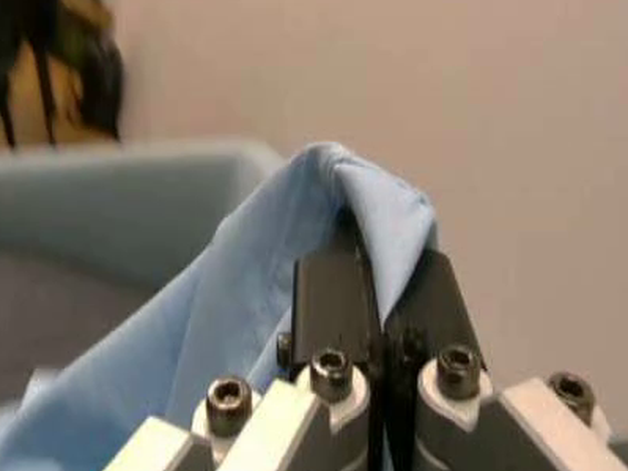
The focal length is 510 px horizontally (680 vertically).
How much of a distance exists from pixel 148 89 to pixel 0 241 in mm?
1681

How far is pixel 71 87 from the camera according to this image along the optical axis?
267.7 cm

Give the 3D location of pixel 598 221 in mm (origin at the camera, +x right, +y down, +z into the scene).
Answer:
(388, -14, 696)

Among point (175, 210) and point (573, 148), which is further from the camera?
point (175, 210)

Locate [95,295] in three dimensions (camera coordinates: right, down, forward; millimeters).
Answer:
(-481, 98, 1122)

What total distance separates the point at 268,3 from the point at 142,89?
4.248ft

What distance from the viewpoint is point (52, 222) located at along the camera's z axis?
3.569 feet

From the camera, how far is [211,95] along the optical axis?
1908mm

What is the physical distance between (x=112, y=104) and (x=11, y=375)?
2.063 metres

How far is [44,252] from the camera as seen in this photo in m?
1.093

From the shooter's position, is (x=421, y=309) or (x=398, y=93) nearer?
(x=421, y=309)

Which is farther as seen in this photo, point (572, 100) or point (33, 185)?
point (33, 185)

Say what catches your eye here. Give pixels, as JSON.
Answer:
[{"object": "blue shirt", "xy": [114, 393]}]

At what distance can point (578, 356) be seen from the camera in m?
0.688

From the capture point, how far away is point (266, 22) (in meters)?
1.630

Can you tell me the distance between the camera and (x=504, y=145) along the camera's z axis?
841 millimetres

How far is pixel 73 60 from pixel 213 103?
1.304 meters

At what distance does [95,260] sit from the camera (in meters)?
1.172
